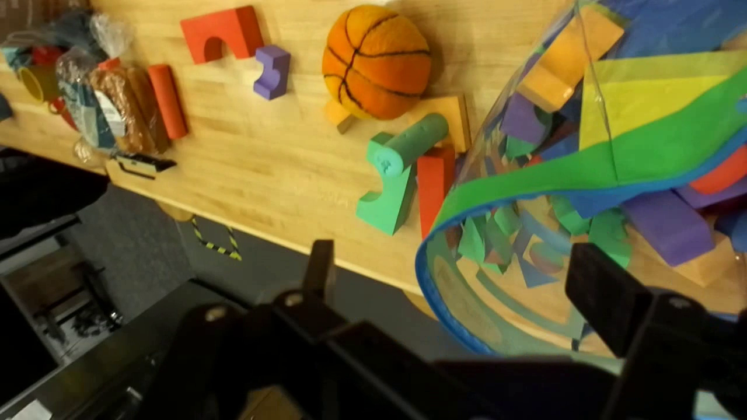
in the photo, does the purple block near x=665, y=219 have to go down or up to get to the yellow block near x=649, y=85? up
Left or right: which way does the orange ball travel to reach the yellow block near x=649, y=85 in this shot? right
From this view, does the green cylinder appear wider than 6 centimeters? (yes/no) No.
How should the purple block near x=665, y=219 be displaced, using the camera's left/right, up/down and forward/back directions, so that it sits where the green cylinder near x=408, y=144 is? Report lengths in cm. 20.8 left, 8.2 up, 12.0 forward
Which vertical direction in the frame gets the orange ball over to the purple block near x=665, y=219? down
The yellow block near x=649, y=85 is staying where it is; to get the green cylinder there, must it go farther from the camera or closer to it? closer
The yellow block near x=649, y=85 is fixed. To meet it, should the orange ball go farther from the camera or closer to the camera? Reply with one of those two words. closer
